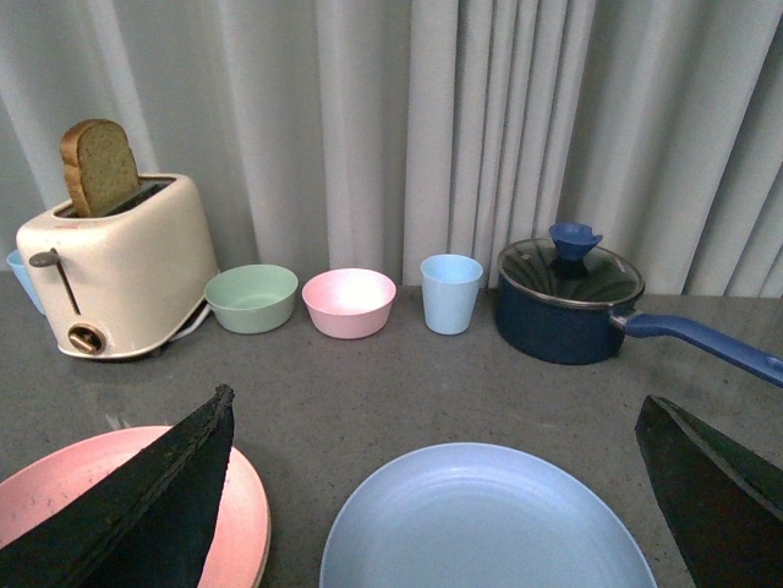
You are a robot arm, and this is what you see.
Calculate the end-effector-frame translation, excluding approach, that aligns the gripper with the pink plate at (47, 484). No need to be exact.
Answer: Left 279 millimetres and down 245 millimetres.
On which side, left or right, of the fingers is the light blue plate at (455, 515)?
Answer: Right.
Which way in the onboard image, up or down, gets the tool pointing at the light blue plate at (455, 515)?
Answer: Down.
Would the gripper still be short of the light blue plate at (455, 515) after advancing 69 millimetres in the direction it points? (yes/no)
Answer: Yes.
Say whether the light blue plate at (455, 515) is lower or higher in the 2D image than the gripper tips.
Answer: Lower.
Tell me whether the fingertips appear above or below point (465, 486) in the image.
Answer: Above.
